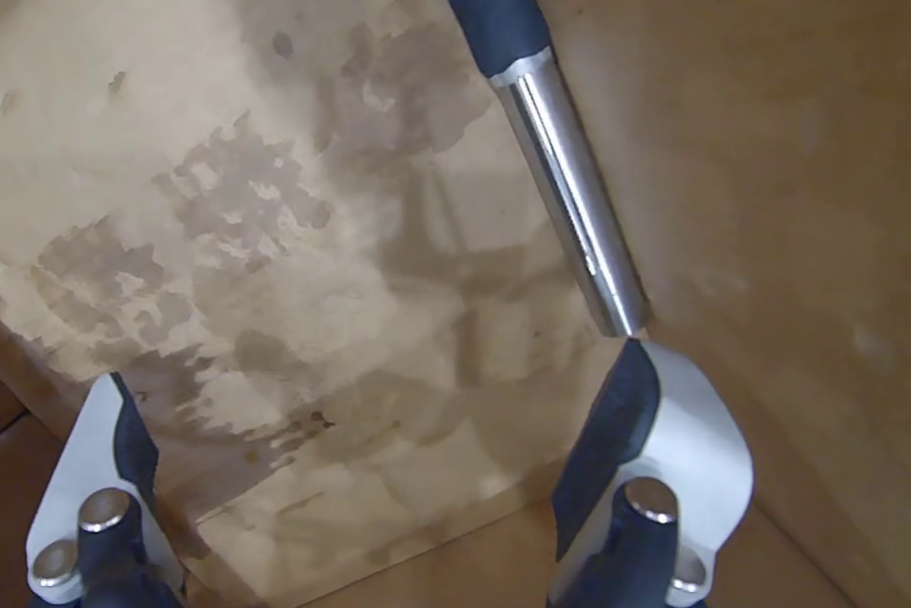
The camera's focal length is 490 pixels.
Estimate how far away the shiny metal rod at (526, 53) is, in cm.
13.4
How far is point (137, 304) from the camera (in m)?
0.167
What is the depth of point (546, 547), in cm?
18.7
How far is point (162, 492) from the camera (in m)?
0.199
